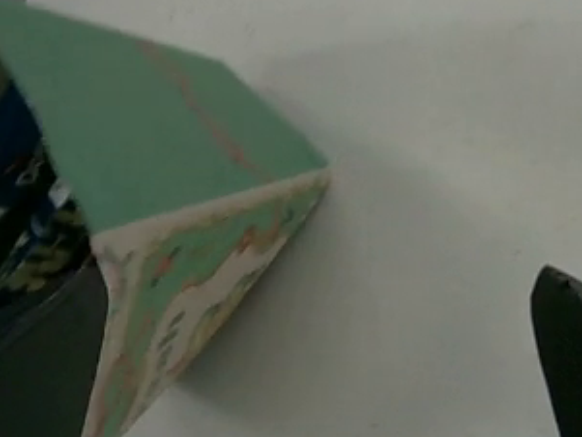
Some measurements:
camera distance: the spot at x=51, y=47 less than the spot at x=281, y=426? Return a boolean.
True
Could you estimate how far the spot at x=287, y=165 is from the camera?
About 44.4 cm
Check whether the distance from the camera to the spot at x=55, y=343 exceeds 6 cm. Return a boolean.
True
